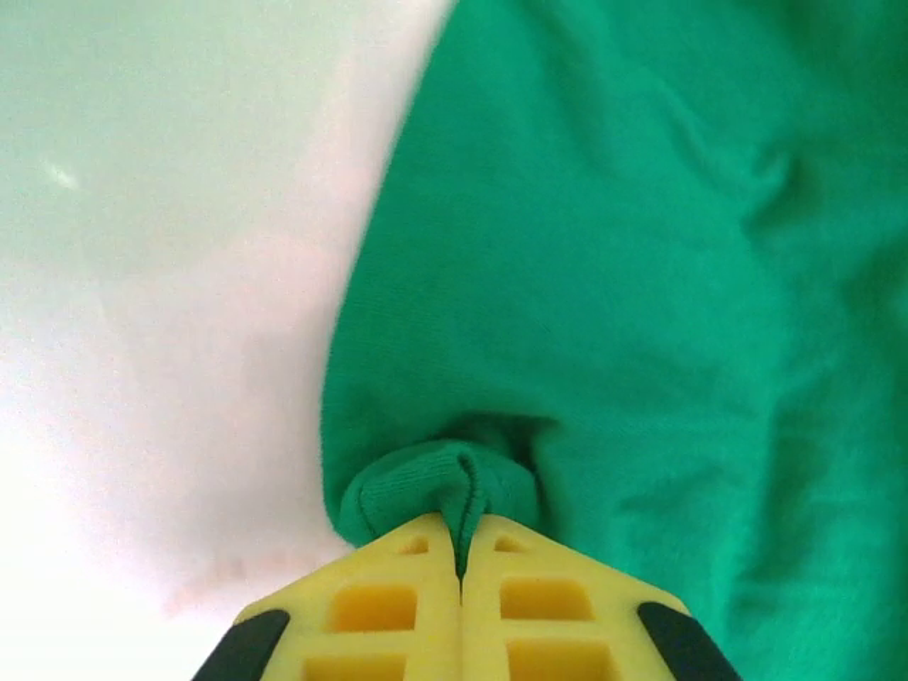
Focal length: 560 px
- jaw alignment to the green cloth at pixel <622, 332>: Right: 1.4 inches, up: 0.7 inches
